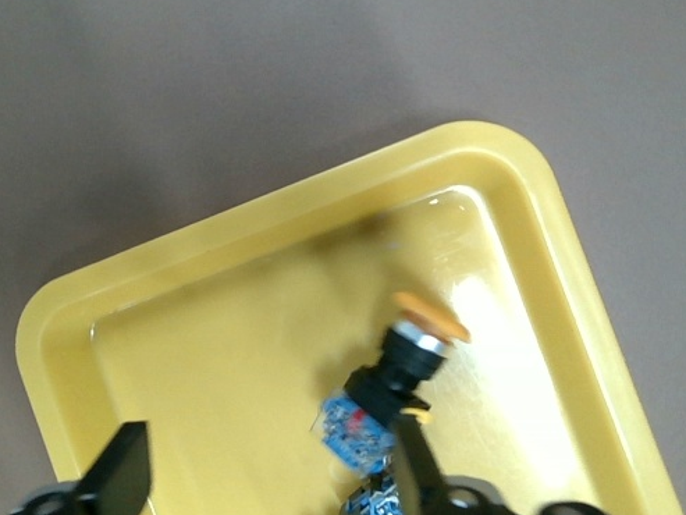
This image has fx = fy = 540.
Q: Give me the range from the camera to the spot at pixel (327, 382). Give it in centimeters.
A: 26.6 centimeters
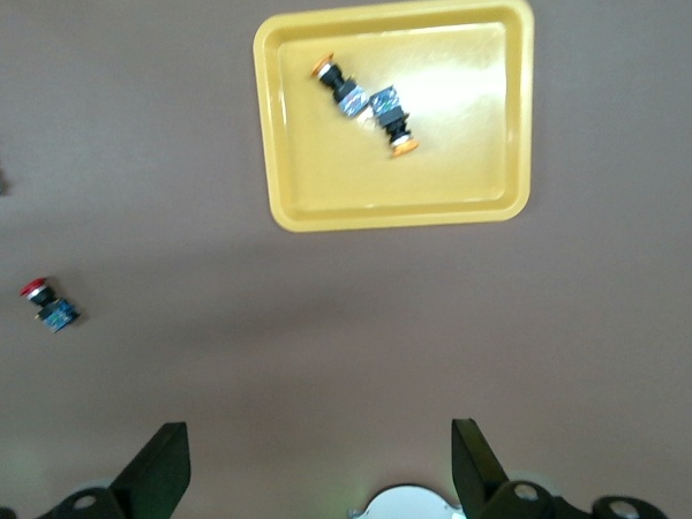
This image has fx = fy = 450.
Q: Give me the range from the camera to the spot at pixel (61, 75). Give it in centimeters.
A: 59.9 centimeters
